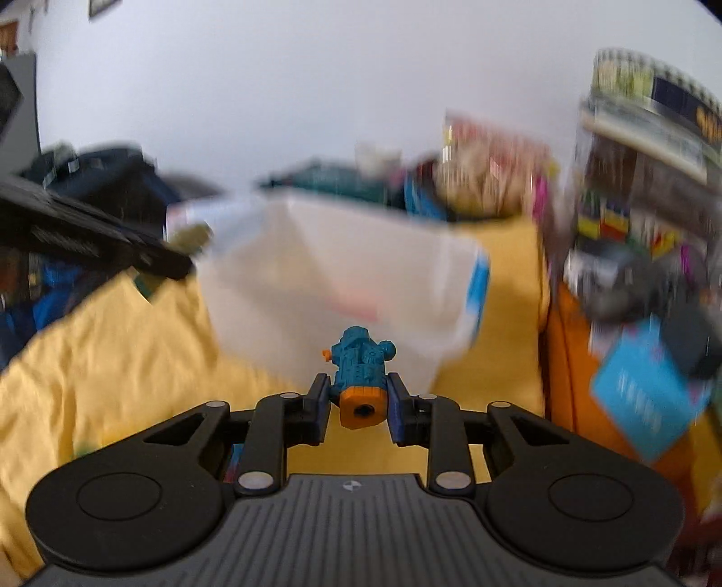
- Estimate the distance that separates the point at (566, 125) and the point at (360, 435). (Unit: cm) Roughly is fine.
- around 72cm
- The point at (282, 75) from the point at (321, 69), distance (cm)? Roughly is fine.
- around 11cm
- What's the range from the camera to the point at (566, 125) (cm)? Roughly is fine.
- around 54cm
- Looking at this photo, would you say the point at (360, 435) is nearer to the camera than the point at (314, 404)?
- nope
